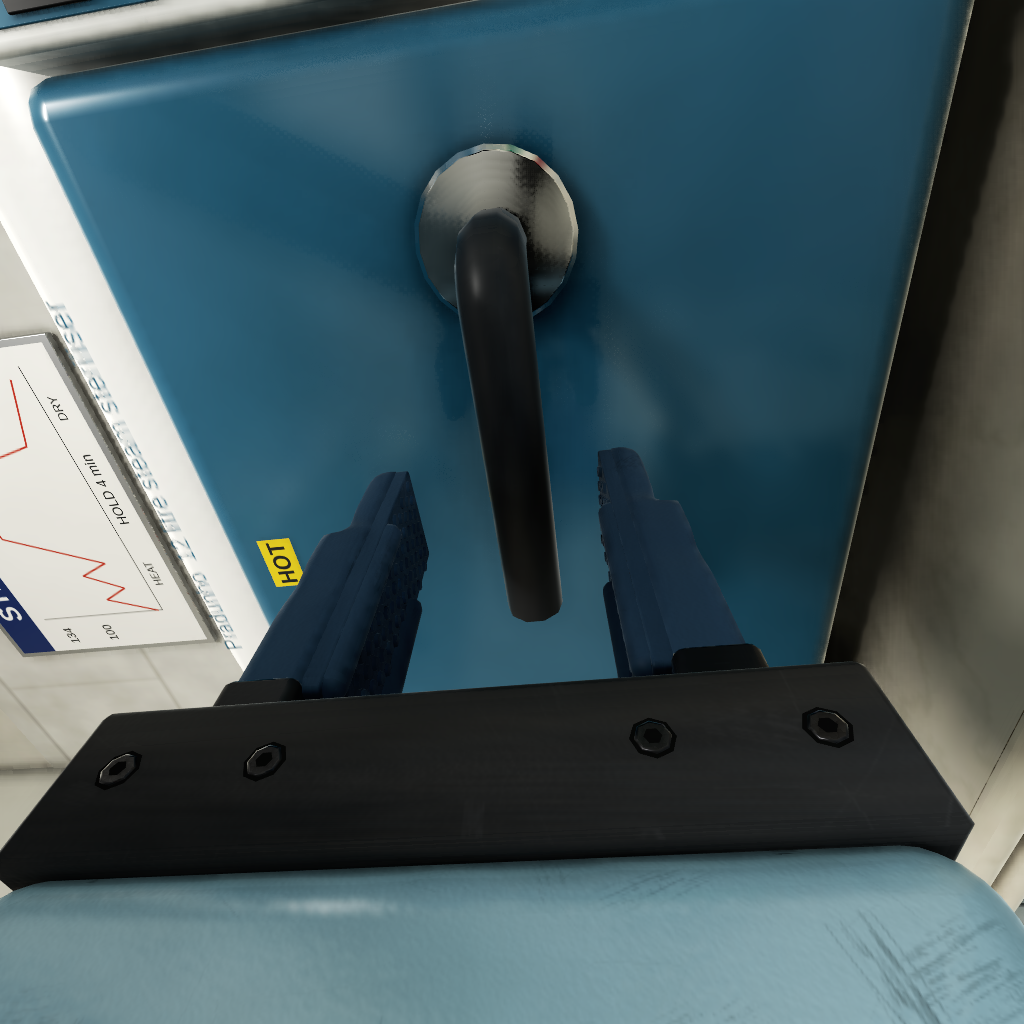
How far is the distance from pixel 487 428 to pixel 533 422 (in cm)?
1.2

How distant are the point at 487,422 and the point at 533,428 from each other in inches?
0.47

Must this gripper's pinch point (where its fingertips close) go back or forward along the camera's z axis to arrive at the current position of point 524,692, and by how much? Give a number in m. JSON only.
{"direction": "back", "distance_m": 0.088}

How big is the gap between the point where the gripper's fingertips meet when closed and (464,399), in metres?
0.06

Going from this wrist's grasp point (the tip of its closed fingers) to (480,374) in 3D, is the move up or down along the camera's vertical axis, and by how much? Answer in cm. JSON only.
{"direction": "up", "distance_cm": 3.2}

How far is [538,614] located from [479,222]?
11.0 cm

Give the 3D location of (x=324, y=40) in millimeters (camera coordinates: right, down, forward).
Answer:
(-50, -125, 146)

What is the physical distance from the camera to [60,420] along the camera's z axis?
73.3 cm

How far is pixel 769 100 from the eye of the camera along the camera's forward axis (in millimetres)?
147

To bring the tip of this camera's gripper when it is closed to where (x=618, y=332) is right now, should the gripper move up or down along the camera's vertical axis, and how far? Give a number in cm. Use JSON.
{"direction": "up", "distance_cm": 5.7}

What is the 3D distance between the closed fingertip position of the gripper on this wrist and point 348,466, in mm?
83

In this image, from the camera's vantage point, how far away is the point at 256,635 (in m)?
0.32

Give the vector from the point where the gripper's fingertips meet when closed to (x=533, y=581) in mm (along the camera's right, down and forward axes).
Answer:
(7, 23, 12)

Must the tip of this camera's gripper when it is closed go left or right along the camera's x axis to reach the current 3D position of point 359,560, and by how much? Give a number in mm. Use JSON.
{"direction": "left", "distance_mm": 30}

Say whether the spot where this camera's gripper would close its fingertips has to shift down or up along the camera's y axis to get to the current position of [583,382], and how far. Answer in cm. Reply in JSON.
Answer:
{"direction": "up", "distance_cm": 4.2}

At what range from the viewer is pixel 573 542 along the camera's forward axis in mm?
223

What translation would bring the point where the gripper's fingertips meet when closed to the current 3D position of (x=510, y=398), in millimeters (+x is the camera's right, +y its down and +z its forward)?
(1, -26, -17)

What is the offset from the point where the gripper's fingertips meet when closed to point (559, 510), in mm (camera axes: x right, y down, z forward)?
(20, 1, 62)

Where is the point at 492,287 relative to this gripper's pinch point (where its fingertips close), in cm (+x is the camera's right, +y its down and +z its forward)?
(-0.3, -4.9, -2.9)

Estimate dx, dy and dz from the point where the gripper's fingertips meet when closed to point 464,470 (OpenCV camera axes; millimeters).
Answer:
(-17, -14, 54)
